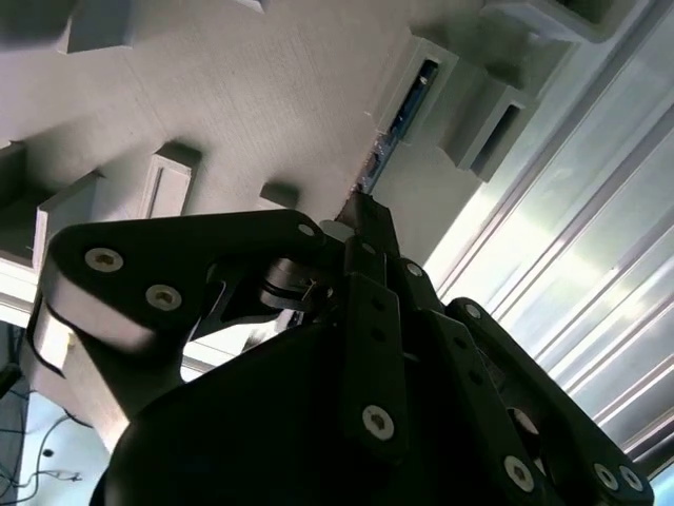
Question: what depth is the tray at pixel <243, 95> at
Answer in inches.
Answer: 6.8 inches

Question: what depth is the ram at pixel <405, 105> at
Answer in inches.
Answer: 6.0 inches

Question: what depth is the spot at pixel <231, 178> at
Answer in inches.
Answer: 7.5 inches

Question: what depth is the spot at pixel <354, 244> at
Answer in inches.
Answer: 5.0 inches

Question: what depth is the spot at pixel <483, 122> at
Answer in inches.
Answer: 6.2 inches

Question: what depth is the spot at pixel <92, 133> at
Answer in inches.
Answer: 7.1 inches

